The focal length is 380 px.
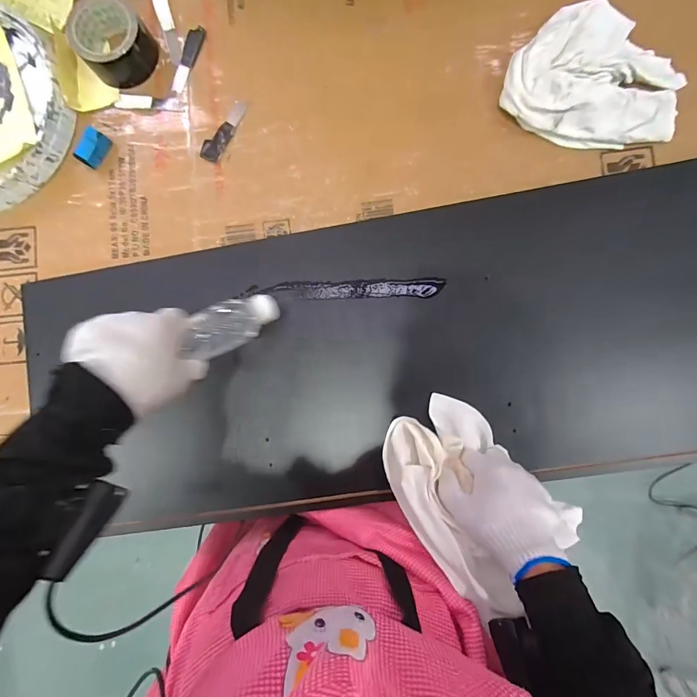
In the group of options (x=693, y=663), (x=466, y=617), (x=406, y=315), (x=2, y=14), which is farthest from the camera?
(x=693, y=663)

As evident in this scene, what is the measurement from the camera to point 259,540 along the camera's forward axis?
18.73 inches

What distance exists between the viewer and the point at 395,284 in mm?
484

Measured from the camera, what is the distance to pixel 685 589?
1.02 metres

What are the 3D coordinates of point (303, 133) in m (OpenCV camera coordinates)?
(-0.062, -0.296, 0.524)

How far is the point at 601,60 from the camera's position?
456mm

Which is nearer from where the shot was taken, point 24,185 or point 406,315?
point 406,315

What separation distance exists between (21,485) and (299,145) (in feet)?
1.58

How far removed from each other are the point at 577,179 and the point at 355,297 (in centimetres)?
32.5

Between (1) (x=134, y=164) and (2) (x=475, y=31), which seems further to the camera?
(1) (x=134, y=164)

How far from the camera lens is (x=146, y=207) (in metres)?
0.54

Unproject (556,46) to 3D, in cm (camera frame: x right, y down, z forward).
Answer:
(25.5, -36.9, 45.9)

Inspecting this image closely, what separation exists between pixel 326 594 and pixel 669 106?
26.37 inches

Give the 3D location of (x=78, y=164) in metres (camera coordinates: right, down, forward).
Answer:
(-0.388, -0.264, 0.553)

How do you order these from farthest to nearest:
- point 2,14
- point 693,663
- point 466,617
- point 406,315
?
point 693,663 → point 2,14 → point 406,315 → point 466,617

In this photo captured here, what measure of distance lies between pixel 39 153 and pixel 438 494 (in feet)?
2.23

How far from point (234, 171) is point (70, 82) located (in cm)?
25.4

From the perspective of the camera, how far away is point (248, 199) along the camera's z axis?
527mm

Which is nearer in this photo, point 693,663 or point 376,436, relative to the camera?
point 376,436

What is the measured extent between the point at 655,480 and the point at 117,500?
1.42m

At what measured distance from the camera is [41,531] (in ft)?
0.91

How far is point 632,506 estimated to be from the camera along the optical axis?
112.2cm

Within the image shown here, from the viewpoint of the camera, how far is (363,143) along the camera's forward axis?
51.8 cm
